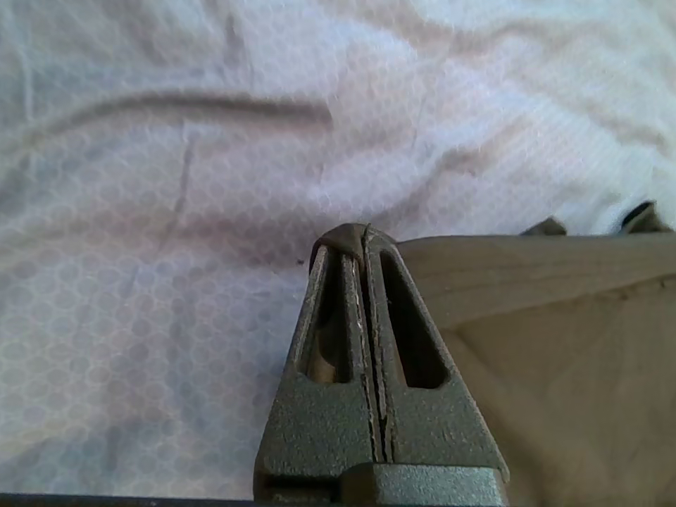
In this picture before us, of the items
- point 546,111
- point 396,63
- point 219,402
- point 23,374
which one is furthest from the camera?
point 546,111

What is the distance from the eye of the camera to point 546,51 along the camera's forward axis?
0.326 m

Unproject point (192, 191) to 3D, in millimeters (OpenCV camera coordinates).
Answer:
(-57, -24, 177)

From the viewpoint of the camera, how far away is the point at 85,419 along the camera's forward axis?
15.7 centimetres

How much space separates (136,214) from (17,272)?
0.140 feet

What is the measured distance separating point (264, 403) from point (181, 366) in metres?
0.040

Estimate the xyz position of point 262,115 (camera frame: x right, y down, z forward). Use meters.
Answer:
(-0.033, -0.058, 0.194)

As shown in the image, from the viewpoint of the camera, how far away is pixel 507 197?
303 millimetres

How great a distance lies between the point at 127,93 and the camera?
0.526 feet

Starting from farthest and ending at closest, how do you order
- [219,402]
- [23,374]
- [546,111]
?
[546,111], [219,402], [23,374]

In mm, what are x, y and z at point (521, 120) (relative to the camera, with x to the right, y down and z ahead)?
(121, -88, 312)

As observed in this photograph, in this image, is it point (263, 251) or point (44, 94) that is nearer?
point (44, 94)

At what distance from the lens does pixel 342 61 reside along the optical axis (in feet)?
0.720

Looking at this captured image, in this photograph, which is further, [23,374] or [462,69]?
[462,69]

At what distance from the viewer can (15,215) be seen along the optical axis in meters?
0.144

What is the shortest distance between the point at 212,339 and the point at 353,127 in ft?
0.395

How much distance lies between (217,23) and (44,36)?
0.207 feet

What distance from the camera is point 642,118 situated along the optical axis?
0.418 m

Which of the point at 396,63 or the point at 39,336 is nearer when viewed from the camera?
the point at 39,336

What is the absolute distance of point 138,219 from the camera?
0.165 metres

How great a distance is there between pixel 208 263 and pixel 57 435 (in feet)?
0.263

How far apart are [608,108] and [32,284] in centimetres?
41.6

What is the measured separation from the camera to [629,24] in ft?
1.308
